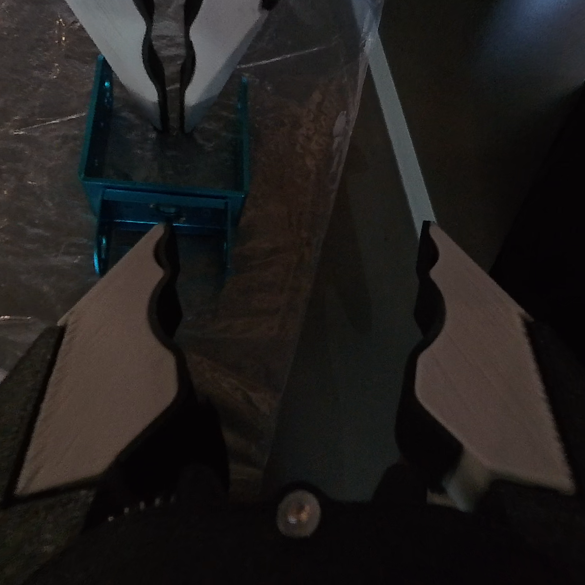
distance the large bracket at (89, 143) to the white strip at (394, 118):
6.0 inches
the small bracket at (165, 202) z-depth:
5.4 inches
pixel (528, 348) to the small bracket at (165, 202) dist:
4.6 inches
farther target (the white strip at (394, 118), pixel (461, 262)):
The white strip at (394, 118)
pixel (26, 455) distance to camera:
2.6 inches
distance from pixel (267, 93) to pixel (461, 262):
5.4 inches
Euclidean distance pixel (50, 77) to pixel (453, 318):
7.3 inches
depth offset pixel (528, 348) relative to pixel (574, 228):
-3.6 inches
